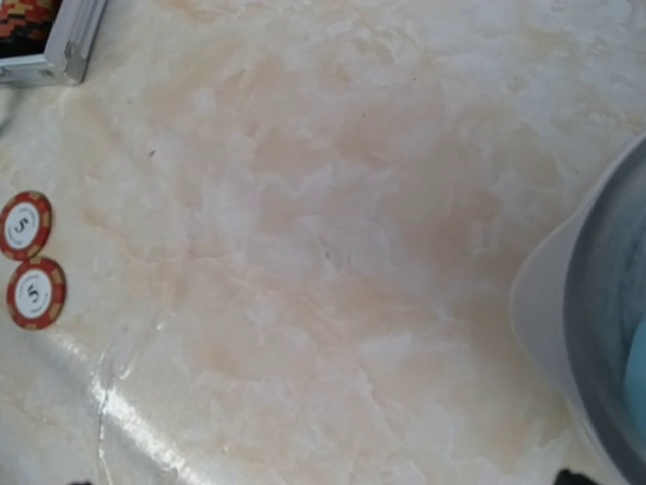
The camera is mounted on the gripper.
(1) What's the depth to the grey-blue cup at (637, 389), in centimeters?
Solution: 16.8 cm
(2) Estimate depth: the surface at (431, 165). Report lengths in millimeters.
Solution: 230 mm
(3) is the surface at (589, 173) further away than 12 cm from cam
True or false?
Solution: true
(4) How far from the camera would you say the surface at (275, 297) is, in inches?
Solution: 9.2 in
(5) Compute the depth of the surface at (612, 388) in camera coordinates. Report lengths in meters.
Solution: 0.186 m
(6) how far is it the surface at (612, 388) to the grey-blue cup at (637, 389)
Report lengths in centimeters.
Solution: 1.8 cm
